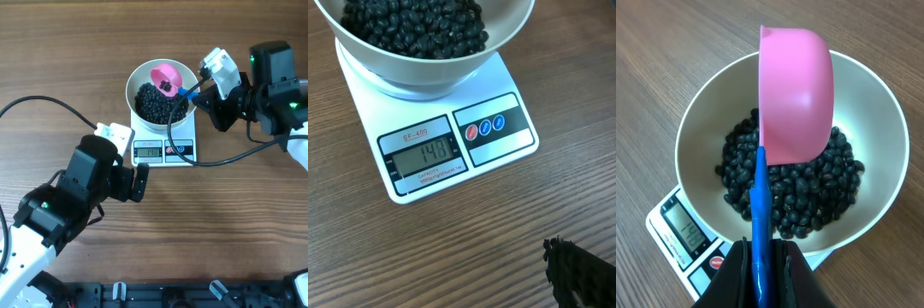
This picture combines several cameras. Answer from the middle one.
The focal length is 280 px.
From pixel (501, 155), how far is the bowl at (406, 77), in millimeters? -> They're about 116 mm apart.
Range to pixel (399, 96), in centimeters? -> It's 24.2 cm away.
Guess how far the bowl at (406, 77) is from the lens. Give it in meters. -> Maybe 0.194 m.
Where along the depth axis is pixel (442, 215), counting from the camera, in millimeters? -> 251 mm or so.
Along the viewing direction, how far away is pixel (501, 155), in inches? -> Estimated at 10.4 in.
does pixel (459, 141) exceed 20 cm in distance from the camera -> Yes
